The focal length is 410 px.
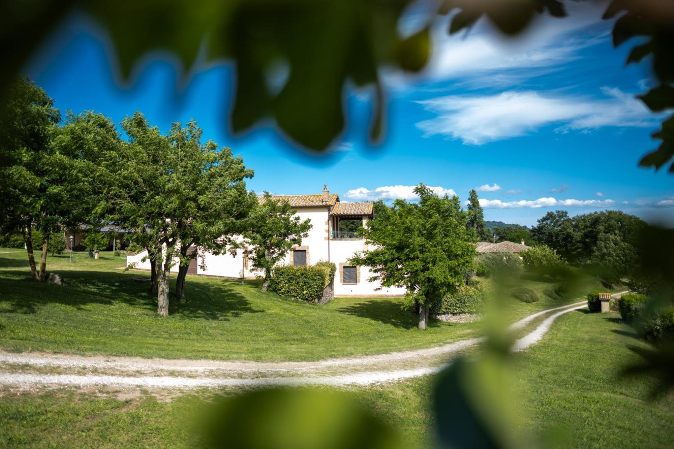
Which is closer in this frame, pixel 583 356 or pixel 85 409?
pixel 583 356

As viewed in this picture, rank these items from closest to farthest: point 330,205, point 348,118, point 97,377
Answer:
point 348,118 < point 97,377 < point 330,205

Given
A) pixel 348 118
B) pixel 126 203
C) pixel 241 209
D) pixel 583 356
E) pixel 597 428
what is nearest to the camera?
pixel 348 118

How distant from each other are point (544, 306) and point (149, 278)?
21.4 m

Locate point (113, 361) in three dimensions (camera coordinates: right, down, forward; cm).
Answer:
(-462, 285, 846)

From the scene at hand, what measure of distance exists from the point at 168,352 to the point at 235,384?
1033cm

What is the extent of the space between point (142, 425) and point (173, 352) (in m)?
3.83

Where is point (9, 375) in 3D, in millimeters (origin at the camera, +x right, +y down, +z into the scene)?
(-5594, 2574, 6980)

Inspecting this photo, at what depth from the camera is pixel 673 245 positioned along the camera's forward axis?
540mm

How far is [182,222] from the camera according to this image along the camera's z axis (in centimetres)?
1373

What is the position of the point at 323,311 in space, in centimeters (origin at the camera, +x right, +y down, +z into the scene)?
(-62, 402, 1888)

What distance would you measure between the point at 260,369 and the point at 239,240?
1309 cm

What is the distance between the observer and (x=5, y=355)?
7.75 m

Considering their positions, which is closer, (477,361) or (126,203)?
(477,361)

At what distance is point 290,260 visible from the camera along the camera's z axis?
86.7 feet

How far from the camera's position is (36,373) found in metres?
7.22

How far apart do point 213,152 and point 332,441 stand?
14471 millimetres

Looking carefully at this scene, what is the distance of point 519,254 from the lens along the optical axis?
54 cm

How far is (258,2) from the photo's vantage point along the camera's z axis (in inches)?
11.3

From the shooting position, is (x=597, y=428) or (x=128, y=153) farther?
(x=128, y=153)

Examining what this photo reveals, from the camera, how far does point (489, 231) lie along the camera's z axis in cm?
234

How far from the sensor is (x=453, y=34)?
429 millimetres

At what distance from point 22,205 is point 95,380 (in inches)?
367
